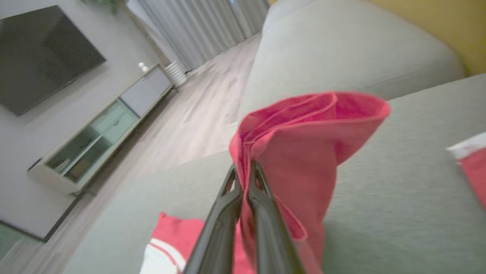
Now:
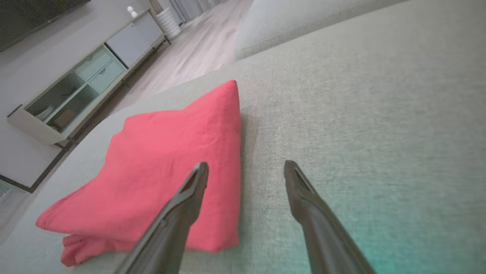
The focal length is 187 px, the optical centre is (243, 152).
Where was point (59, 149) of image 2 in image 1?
[73, 198]
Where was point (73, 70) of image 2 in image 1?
[90, 125]
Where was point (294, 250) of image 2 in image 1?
out of view
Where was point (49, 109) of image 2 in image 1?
[66, 161]
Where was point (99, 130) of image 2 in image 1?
[121, 206]
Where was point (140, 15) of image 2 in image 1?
[150, 70]
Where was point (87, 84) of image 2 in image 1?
[102, 136]
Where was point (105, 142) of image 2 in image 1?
[129, 226]
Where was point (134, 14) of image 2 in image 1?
[145, 69]
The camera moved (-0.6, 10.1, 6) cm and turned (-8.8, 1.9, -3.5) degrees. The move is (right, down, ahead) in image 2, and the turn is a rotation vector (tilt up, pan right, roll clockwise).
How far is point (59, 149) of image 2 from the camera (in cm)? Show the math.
In image 1: (73, 198)
Lens distortion: too large to triangulate
Depth ≈ 166.8 cm
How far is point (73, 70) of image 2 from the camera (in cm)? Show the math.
In image 1: (90, 125)
Lens distortion: too large to triangulate
Depth ≈ 159.3 cm
